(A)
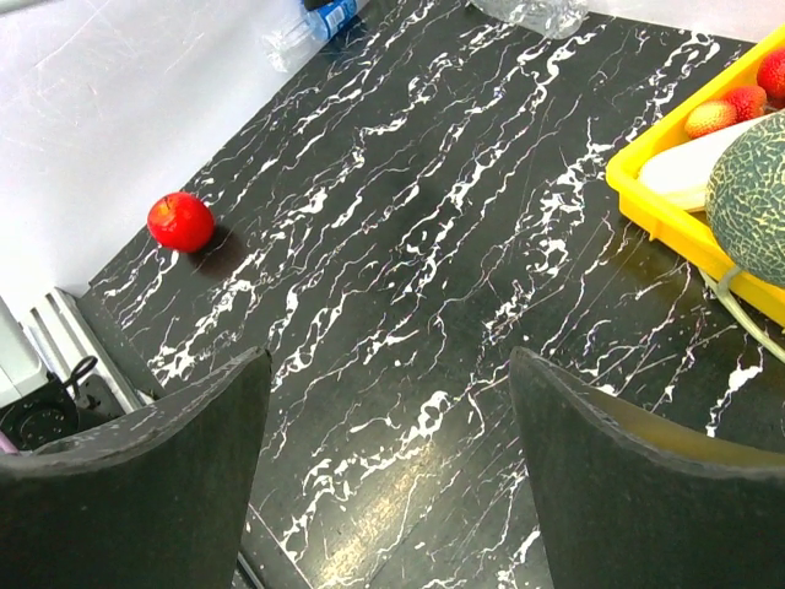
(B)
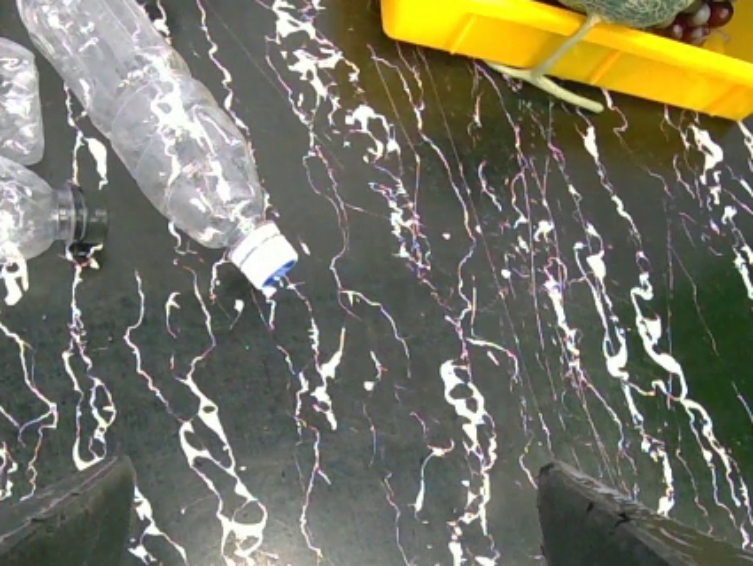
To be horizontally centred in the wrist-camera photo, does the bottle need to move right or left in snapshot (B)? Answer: right
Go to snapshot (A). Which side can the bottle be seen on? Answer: right
